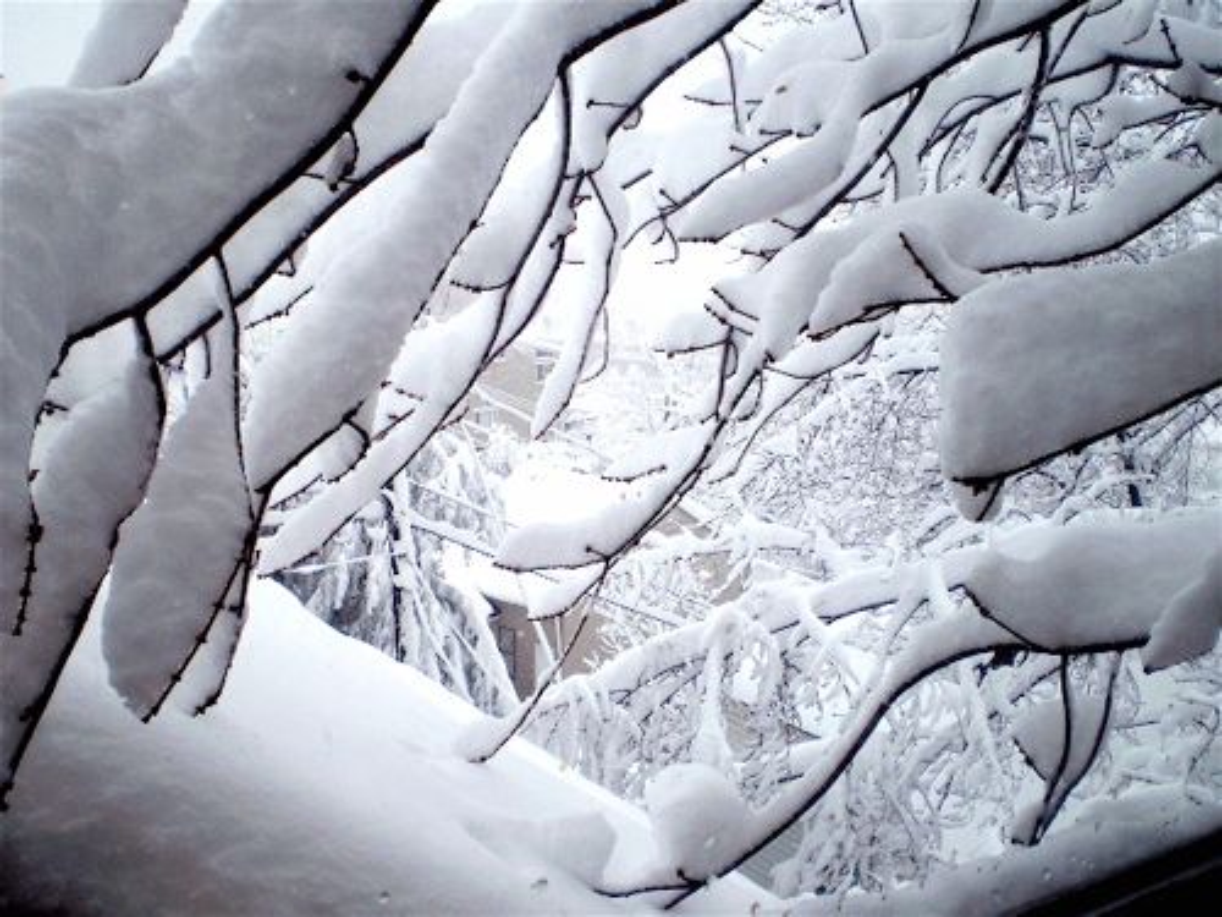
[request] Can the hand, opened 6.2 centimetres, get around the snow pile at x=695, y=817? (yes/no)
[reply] No
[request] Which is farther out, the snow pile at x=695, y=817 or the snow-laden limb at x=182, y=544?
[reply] snow pile
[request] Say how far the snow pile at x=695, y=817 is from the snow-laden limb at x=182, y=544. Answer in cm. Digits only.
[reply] 68.1
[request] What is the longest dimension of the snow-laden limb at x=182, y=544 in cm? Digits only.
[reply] 33.5
